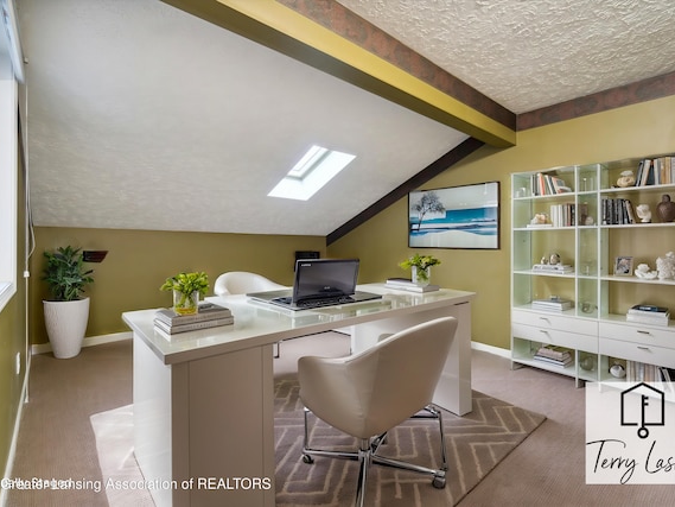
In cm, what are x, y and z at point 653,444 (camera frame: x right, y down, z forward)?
(183, 111, 209)

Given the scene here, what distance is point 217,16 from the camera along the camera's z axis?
160 cm

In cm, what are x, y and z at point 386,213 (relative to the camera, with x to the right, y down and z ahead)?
(65, -54, 483)

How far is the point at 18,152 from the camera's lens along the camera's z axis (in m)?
2.50

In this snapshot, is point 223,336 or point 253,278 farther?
point 253,278

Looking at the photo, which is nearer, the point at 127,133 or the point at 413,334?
the point at 413,334

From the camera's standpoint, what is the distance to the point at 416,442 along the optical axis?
2.12m

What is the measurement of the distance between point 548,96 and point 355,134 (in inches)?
65.3

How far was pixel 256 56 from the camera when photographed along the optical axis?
2.31 meters

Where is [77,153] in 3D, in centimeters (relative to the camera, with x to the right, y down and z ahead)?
(-201, -77, 286)

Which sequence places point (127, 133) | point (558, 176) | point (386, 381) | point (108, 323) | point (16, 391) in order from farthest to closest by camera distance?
point (108, 323) → point (558, 176) → point (127, 133) → point (16, 391) → point (386, 381)

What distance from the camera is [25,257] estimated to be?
9.40ft

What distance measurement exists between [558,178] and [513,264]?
2.80 ft

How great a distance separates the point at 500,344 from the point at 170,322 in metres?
3.34

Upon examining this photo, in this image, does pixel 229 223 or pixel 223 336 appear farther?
pixel 229 223

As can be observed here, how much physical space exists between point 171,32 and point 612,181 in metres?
3.38

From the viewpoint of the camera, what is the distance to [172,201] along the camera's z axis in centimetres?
373

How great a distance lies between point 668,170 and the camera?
251 cm

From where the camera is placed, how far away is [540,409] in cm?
254

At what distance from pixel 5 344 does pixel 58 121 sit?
1.61 m

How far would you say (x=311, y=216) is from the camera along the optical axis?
4850 mm

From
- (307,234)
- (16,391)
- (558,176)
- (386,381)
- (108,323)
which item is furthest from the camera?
(307,234)

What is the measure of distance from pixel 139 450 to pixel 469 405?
2.00 meters
